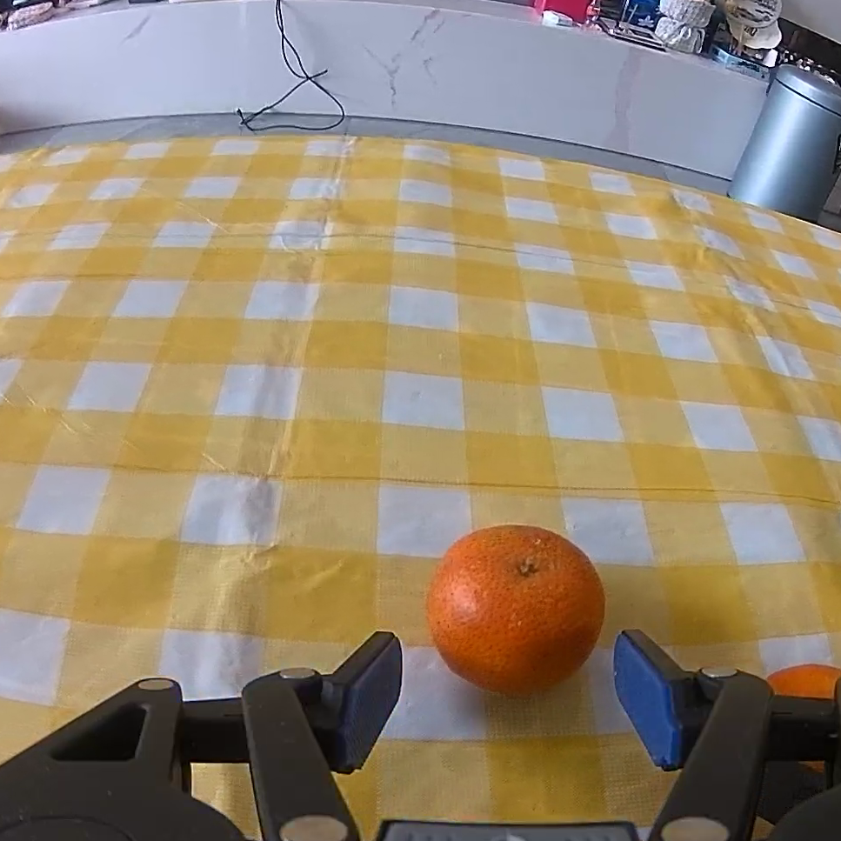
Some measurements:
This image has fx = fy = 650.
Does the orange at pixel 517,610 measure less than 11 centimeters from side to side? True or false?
true
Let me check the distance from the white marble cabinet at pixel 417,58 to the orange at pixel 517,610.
154.2 centimeters
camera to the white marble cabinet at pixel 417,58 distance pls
127.3 centimeters
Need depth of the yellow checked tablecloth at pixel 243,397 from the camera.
22.6 centimeters
